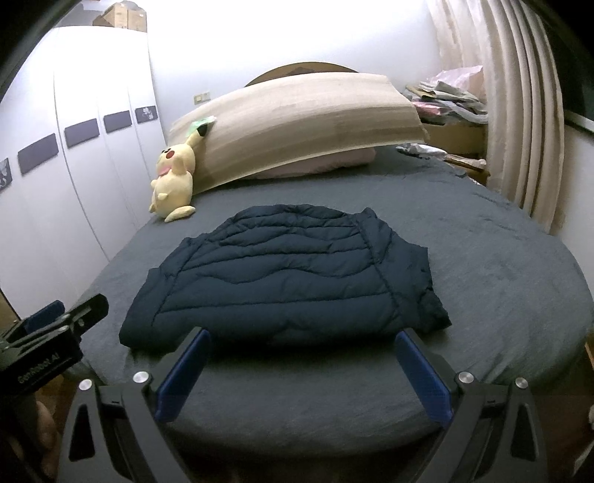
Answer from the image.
How far does the camera sit from point 379,87 (metres)? Round it. Answer: 0.74
Please determine how far apart point 150,135 and point 485,277 are. Give it in metres. Round it. Answer: 2.39
How far do you reckon point 203,398 is from point 399,260 (metres)? Round it. Answer: 0.32
How far do you reckon point 379,87 is from point 278,399 (metres)? Round it. Answer: 1.13
Which is the more distant of point 150,135 and point 278,399? Answer: point 150,135
